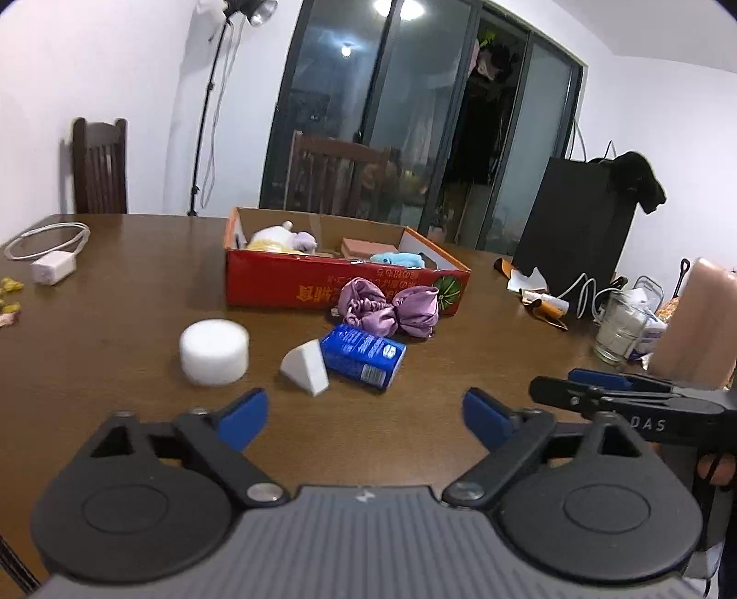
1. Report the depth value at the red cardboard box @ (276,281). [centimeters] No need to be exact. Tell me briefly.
From the viewpoint of this photo, the red cardboard box @ (276,281) is 38cm away.
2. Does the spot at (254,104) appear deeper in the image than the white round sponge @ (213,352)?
Yes.
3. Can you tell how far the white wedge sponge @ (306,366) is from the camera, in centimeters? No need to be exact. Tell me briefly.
The range from the camera to the white wedge sponge @ (306,366) is 28cm.
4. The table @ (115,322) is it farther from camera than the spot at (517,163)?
No.
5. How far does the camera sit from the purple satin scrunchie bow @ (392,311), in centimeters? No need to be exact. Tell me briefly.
Along the camera's viewing axis, the purple satin scrunchie bow @ (392,311) is 39cm out.
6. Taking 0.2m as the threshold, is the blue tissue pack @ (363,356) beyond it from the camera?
Yes.
